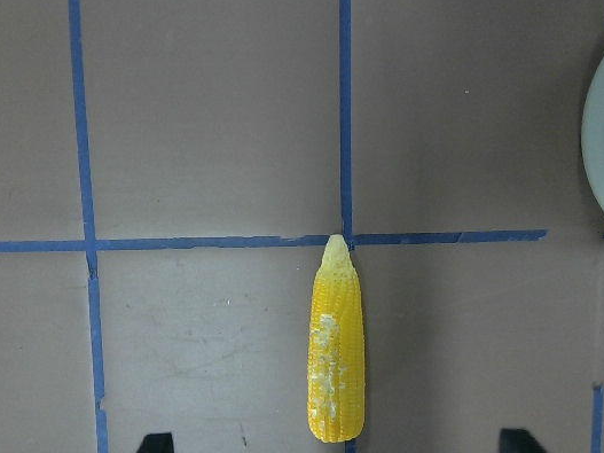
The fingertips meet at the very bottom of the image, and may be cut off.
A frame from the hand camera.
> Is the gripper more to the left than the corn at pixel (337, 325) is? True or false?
True.
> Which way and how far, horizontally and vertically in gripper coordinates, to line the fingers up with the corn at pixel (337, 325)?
It's 0.029 meters right and 0.041 meters down in the gripper's frame.
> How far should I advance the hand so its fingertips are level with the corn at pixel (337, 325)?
Looks like 0.313 meters.
